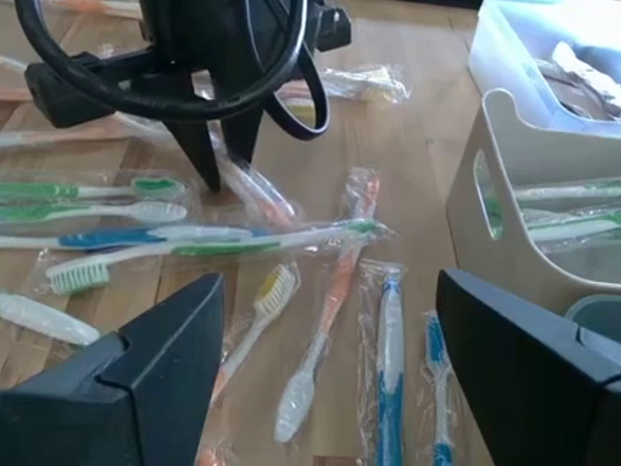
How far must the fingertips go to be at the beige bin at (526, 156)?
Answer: 24.4 cm
